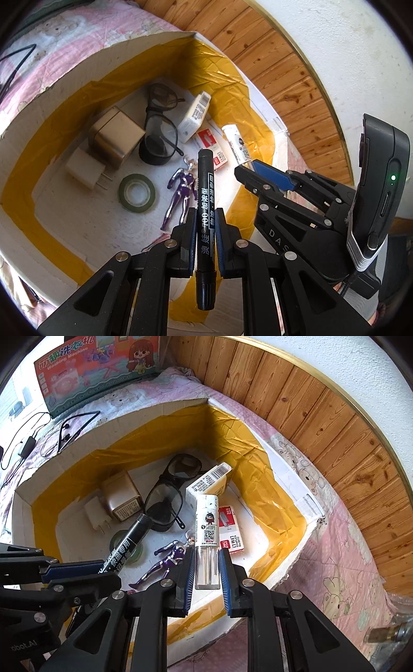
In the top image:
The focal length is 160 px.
**Let's figure out how wide the white pack located at x=195, y=116 is. Answer in a sentence.**
The width across the white pack located at x=195, y=116 works out to 26 millimeters.

**I'd like to know which is nearer the camera: the tan box located at x=116, y=137 or the white pack located at x=195, y=116. Answer in a sentence.**
Of the tan box located at x=116, y=137 and the white pack located at x=195, y=116, the shallower in depth is the tan box.

**Depth-wise, the black marker located at x=205, y=196 or the green tape roll located at x=137, y=192: which comes first? Answer in a sentence.**
Comparing the black marker located at x=205, y=196 with the green tape roll located at x=137, y=192, the nearer to the camera is the black marker.

